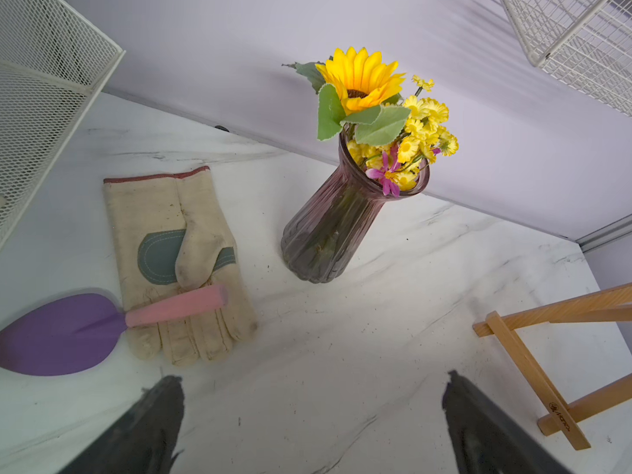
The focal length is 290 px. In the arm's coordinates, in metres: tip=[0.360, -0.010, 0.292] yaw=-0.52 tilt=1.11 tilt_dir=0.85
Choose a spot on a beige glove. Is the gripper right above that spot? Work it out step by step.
Beige glove: pixel (151, 204)
Going straight down, the gripper lands at: (222, 428)
Error right in the picture: about -0.133 m
Error up in the picture: about 0.228 m
Picture right, in the arm's axes = (cos(yaw), sin(yaw)) = (cos(-0.52), sin(-0.52)) = (0.868, -0.497)
Picture up, in the arm's axes = (-sin(yaw), cos(yaw)) = (0.497, 0.868)
Move = error right * picture right + error up * picture up = -0.133 * (0.868, -0.497) + 0.228 * (0.497, 0.868) = (-0.002, 0.264) m
Target = tip + move = (0.360, -0.010) + (-0.002, 0.264) = (0.358, 0.254) m
Distance to move = sqrt((-0.002)^2 + 0.264^2) = 0.264 m
Lined up (within 0.02 m)? 0.264 >= 0.02, so no
